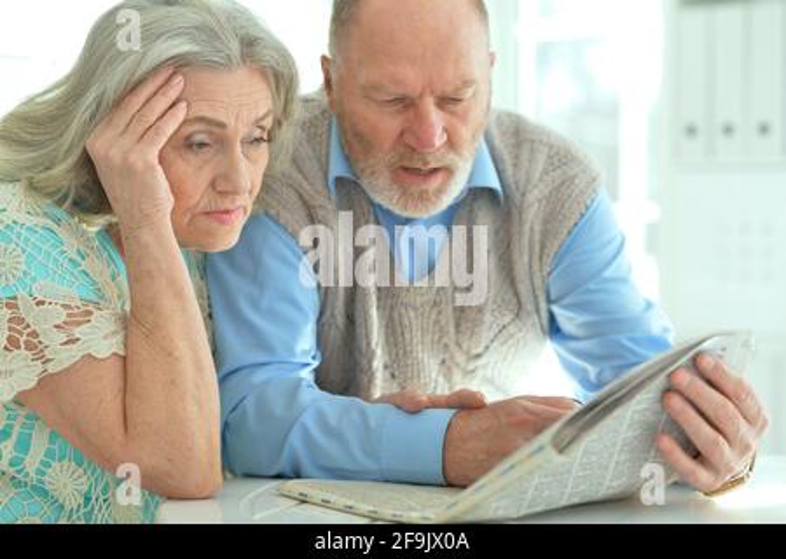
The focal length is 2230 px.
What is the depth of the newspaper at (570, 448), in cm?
172.0
